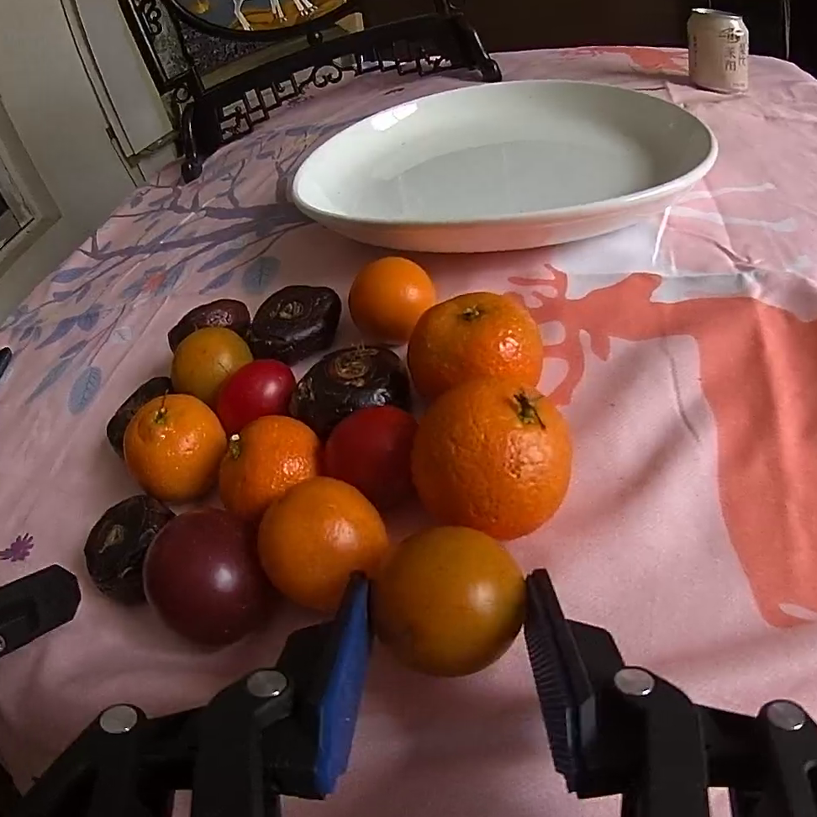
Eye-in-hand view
<question>In a swap of the brownish-orange fruit at (448, 612) and the drink can at (719, 48), is the brownish-orange fruit at (448, 612)'s trip across the image toward the right or left?</question>
<answer>Right.</answer>
<question>Starting from the middle of the photo, should the arm slide left or right to avoid the drink can at (719, 48)?</question>
<answer>Left.</answer>
<question>Using a heat-style depth colormap where near is light and far is dark, would the brownish-orange fruit at (448, 612) or the drink can at (719, 48) be the lighter patch? Answer the drink can at (719, 48) or the brownish-orange fruit at (448, 612).</question>
<answer>The brownish-orange fruit.</answer>
